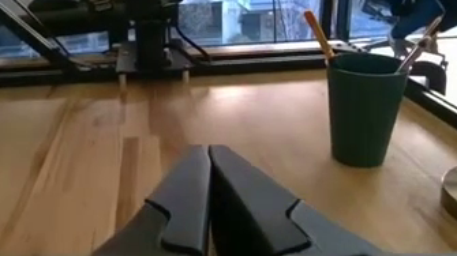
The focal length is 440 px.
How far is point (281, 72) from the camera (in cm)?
77.4
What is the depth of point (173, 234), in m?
0.062
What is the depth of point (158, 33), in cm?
74.6
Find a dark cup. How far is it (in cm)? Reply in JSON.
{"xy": [364, 79], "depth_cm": 42.2}
